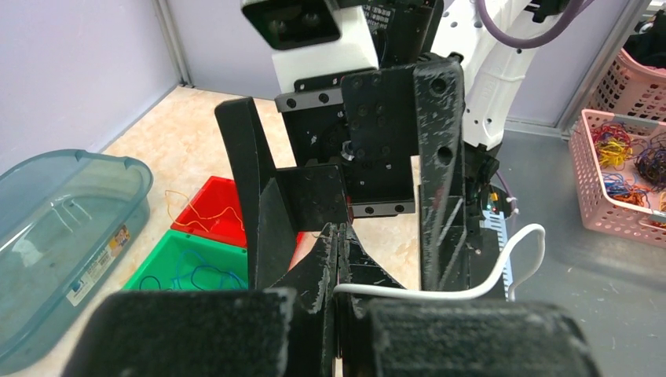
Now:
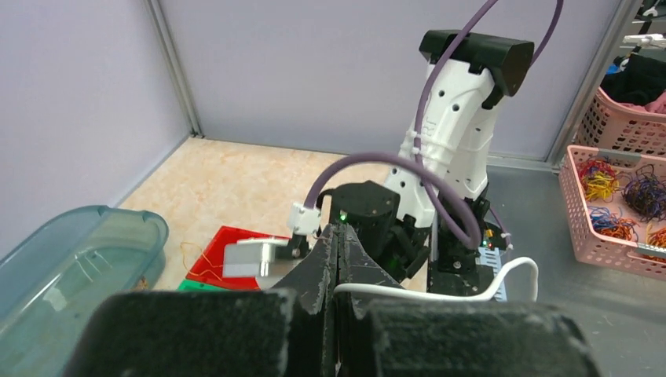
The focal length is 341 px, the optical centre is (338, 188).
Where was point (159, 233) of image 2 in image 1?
[142, 181]
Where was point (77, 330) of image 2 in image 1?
[52, 280]
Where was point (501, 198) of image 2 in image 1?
[508, 162]
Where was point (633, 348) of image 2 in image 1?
[638, 315]
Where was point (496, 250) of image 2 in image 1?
[501, 214]
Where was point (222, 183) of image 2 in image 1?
[213, 135]
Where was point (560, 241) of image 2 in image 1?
[567, 208]
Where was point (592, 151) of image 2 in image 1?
[607, 117]
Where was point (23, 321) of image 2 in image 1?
out of view
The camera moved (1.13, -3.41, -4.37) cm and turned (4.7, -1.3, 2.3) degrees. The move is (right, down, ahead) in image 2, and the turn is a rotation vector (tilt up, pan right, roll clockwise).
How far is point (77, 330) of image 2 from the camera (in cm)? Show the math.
In image 1: (52, 280)
Lens distortion: small
Corrected for the turn = (52, 280) rotated by (-4.7, 1.3, -2.3) degrees = (62, 320)
Parallax in x = 62 - 77 = -15 px
Pixels from centre = 62 - 338 = -276 px
Depth = (focal length · move right - pixels from centre · move ahead) / parallax = (341 · 1.13 - (-276) · (-4.37)) / (-15) = (385.33 - 1206.12) / (-15) = -820.79 / (-15) = 54.7 cm
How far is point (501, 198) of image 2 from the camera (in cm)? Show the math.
In image 1: (508, 162)
Lens distortion: small
Corrected for the turn = (508, 162) rotated by (-4.7, 1.3, -2.3) degrees = (516, 183)
Parallax in x = 516 - 501 = 15 px
Pixels from centre = 516 - 338 = 178 px
Depth = (focal length · move right - pixels from centre · move ahead) / parallax = (341 · 1.13 - 178 · (-4.37)) / 15 = (385.33 - (-777.86)) / 15 = 1163.19 / 15 = 77.5 cm
